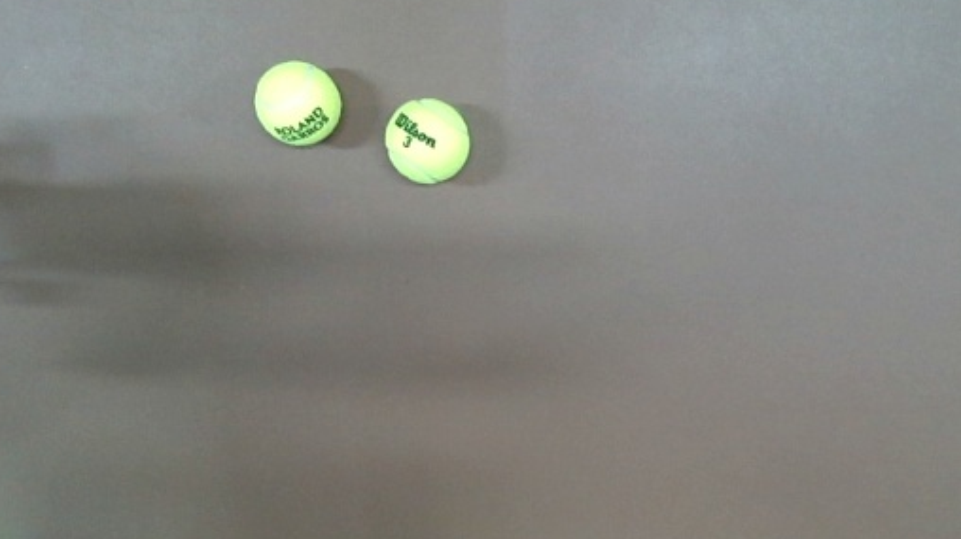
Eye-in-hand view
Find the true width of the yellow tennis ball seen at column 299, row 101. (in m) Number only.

0.07

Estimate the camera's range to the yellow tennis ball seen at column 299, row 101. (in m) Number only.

0.58

